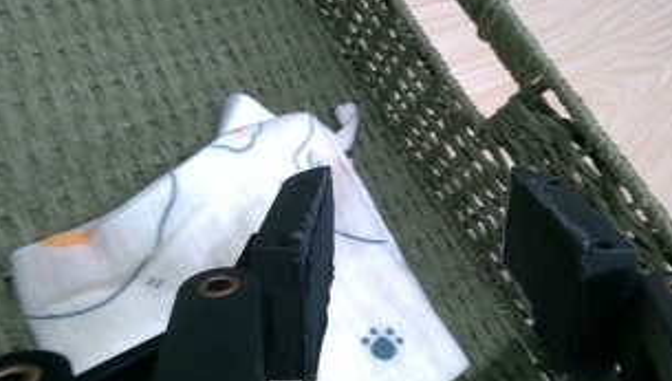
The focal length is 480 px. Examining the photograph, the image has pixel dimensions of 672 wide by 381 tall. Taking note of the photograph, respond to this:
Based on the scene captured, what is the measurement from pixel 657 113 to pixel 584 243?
1.270ft

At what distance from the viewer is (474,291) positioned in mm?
253

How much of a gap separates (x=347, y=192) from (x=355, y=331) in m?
0.063

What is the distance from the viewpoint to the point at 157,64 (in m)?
0.255

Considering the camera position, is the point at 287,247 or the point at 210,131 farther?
the point at 210,131

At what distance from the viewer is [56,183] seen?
220 millimetres

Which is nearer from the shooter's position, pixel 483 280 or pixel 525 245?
pixel 525 245

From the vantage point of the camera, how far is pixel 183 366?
56 millimetres

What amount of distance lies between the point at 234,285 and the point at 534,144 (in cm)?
15.5

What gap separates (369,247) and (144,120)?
0.126 metres

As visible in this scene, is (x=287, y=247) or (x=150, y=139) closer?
(x=287, y=247)

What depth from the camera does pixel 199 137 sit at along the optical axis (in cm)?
24.6

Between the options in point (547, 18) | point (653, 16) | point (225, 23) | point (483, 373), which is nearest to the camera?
point (483, 373)

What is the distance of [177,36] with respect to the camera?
26.5cm

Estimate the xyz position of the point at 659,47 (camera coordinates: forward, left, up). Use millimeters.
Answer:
(415, -302, 134)

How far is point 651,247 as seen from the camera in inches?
6.38

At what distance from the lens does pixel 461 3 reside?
189 mm

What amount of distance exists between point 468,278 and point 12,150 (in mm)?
225

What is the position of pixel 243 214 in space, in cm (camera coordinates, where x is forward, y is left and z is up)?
(21.2, 3.9, -1.0)

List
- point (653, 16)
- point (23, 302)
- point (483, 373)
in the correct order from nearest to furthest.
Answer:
point (23, 302) < point (483, 373) < point (653, 16)

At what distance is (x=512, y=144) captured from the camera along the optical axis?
0.650 feet

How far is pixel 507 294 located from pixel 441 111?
10.3 cm

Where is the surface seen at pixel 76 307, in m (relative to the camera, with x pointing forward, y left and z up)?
(0.182, 0.093, -0.042)
